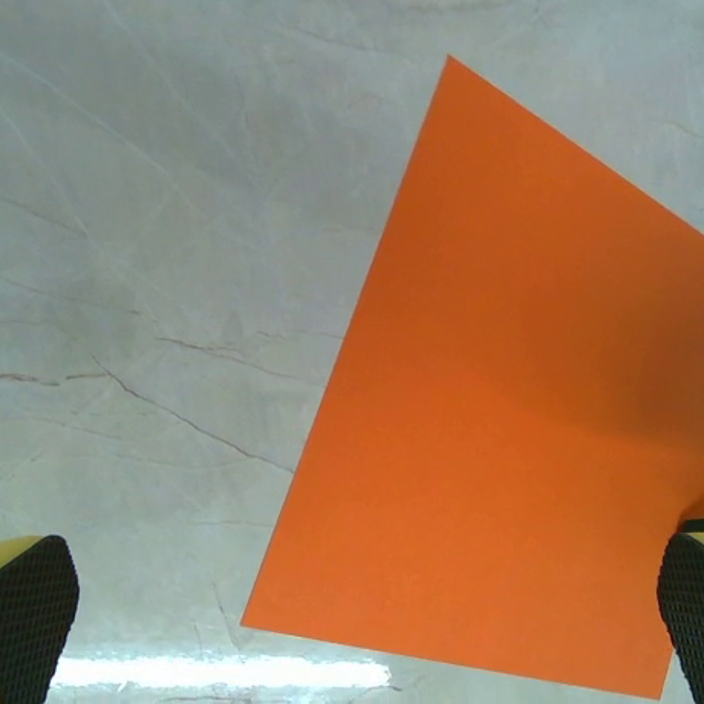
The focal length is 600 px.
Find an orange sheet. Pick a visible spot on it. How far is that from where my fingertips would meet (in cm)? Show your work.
Where the fingertips would meet: at (365, 566), depth ≈ 9.3 cm
Orange sheet: at (530, 404), depth ≈ 21.6 cm
Forward = object depth - fingertip depth = 21.6 - 9.3 = 12.3 cm
Right of the fingertips ≈ 6.0 cm
Down from the fingertips ≈ -1.1 cm
Straight-line distance = √(forward² + right² + down²) = √(12.3² + 6.0² + (-1.1)²) = 13.7 cm
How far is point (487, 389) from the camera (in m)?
0.208
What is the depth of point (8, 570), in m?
0.077
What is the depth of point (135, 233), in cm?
15.9
